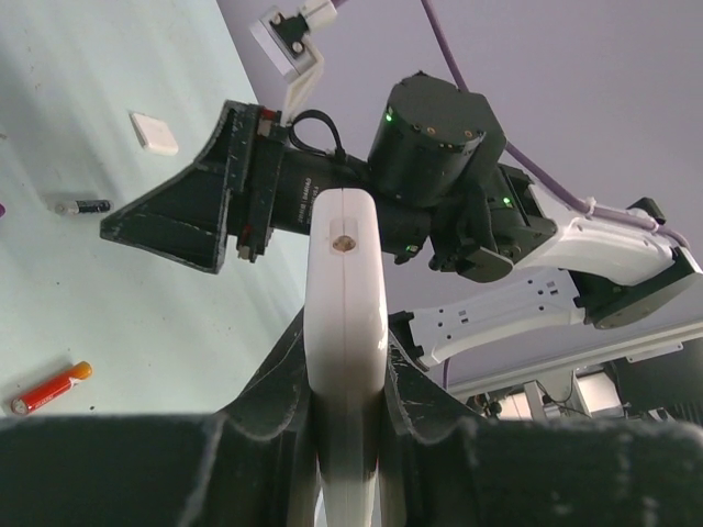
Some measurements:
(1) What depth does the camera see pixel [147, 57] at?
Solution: The camera is 43.9cm from pixel [147, 57].
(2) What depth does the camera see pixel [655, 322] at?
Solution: The camera is 82.5cm from pixel [655, 322].
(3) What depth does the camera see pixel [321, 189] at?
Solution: The camera is 27.1cm from pixel [321, 189].
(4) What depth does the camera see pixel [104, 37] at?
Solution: The camera is 38.0cm from pixel [104, 37].
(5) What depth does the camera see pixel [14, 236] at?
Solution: The camera is 23.9cm from pixel [14, 236].
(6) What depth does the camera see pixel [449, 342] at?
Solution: The camera is 50.5cm from pixel [449, 342].
